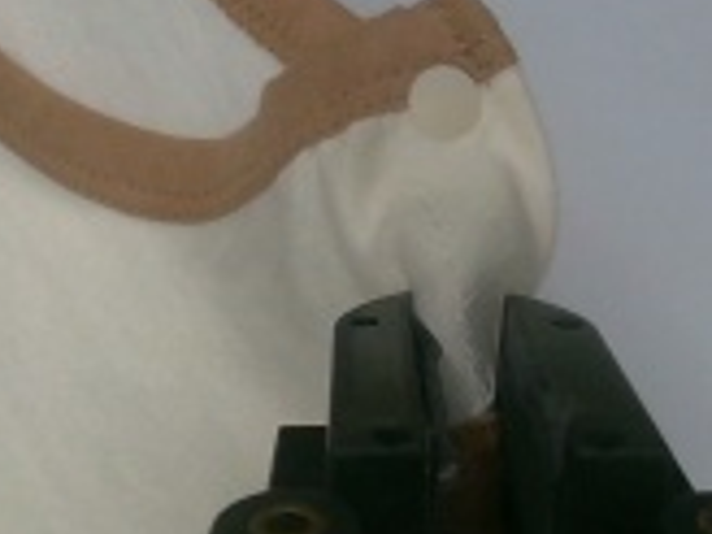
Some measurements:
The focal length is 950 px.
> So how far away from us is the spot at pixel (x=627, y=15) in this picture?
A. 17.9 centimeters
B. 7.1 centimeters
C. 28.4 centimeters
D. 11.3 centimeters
C. 28.4 centimeters
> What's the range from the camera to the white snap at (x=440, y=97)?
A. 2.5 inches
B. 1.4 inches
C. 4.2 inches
C. 4.2 inches
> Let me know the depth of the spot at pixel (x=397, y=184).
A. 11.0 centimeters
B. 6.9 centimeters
A. 11.0 centimeters
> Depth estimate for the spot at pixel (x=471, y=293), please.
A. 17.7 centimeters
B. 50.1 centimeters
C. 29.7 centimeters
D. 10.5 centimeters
D. 10.5 centimeters
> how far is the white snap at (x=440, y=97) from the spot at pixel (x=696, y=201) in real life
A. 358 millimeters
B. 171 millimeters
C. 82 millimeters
B. 171 millimeters
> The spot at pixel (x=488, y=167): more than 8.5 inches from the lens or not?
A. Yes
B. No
B. No
